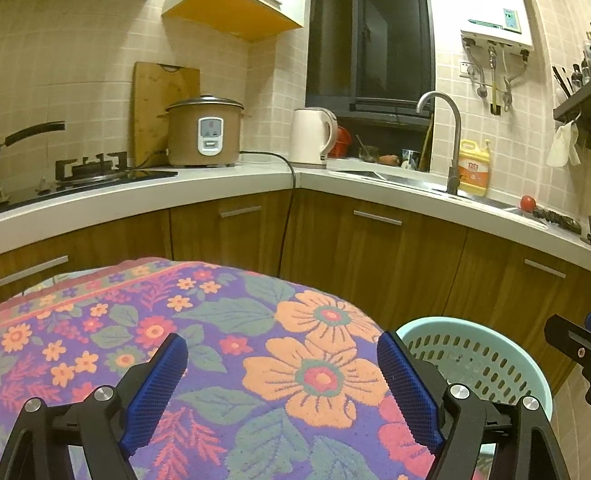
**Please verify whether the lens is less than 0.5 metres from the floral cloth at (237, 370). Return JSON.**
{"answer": true}

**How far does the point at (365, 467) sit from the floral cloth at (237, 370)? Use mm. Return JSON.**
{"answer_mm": 131}

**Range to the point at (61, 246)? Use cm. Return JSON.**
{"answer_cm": 33.9}

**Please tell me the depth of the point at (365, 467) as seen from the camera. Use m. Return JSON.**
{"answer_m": 0.131}

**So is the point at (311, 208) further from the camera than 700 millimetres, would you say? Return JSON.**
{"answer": true}

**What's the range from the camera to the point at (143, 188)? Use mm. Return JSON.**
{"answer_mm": 451}

